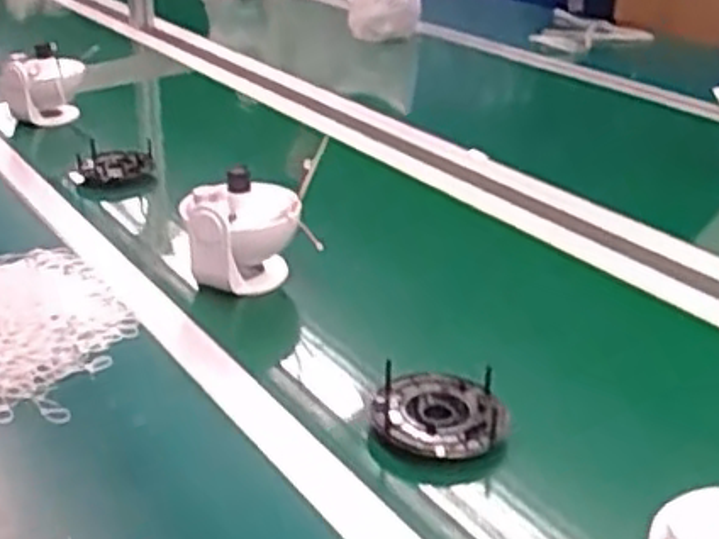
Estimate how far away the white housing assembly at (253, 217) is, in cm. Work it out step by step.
Endpoints: (326, 137), (198, 285)
Actual size ≈ 19.2 cm
Size in the image = √((326 − 198)² + (285 − 137)²) = 196 px
Focal length ≈ 950 px
Distance from the camera = focal length × actual size / size in the image = 950 × 19.2 / 196 = 93.1 cm
